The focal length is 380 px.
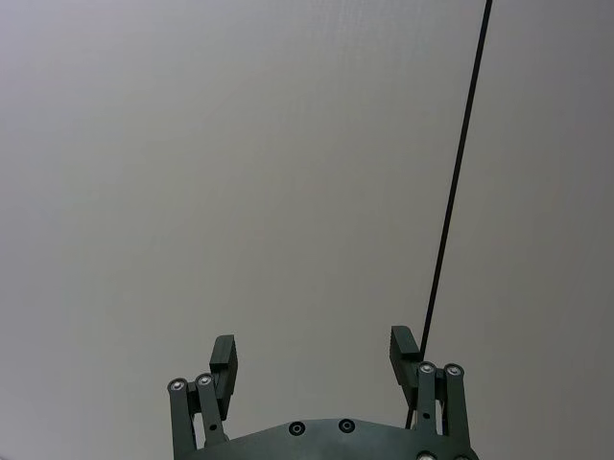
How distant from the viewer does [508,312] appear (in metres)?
0.307

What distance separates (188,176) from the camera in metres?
0.348

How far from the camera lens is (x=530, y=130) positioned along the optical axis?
28.4cm

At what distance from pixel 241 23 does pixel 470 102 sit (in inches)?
7.95

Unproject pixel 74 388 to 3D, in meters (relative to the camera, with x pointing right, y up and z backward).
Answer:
(-0.253, -0.174, -0.411)

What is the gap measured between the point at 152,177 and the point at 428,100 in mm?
256

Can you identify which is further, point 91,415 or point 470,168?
point 91,415

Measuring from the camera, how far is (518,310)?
305mm

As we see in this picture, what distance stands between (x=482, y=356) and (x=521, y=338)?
0.034 meters

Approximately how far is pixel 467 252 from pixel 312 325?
0.465 ft

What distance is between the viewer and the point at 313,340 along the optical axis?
1.062 ft

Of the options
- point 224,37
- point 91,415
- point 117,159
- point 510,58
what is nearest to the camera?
point 510,58

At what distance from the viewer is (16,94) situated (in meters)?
0.406

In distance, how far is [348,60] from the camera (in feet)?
0.972

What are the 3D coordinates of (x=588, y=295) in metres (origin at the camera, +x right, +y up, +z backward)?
(0.220, -0.051, -0.290)

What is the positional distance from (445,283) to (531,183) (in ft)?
0.332

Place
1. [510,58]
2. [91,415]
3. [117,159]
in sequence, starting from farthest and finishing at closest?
1. [91,415]
2. [117,159]
3. [510,58]

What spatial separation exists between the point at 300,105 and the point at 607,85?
0.224 meters

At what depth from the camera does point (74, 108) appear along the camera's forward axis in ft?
1.265

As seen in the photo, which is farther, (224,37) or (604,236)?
(224,37)

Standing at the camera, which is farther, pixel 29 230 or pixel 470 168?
pixel 29 230

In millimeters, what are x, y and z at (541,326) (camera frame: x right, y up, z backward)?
(191, -77, -302)

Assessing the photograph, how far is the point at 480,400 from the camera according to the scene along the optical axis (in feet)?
1.056
